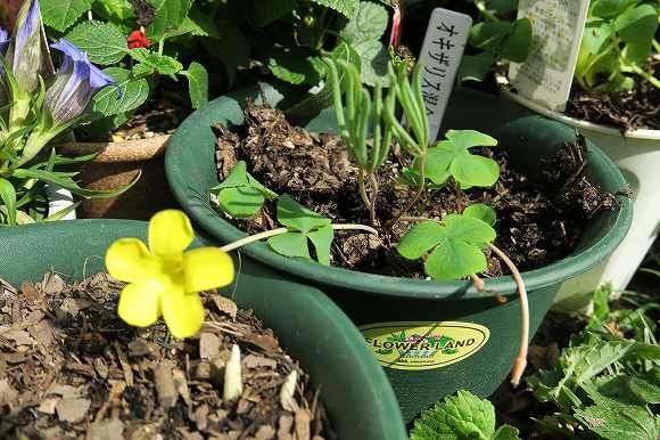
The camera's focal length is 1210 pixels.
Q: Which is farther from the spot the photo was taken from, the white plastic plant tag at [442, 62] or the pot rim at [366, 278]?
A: The white plastic plant tag.
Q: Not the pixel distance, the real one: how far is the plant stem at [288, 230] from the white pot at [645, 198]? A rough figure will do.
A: 22 cm.
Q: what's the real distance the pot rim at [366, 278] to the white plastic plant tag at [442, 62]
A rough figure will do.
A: 14 cm.
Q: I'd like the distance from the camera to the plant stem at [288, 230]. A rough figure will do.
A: 43 cm.
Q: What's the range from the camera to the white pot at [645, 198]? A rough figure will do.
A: 57 cm.
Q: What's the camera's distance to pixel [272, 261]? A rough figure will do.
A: 42 cm.
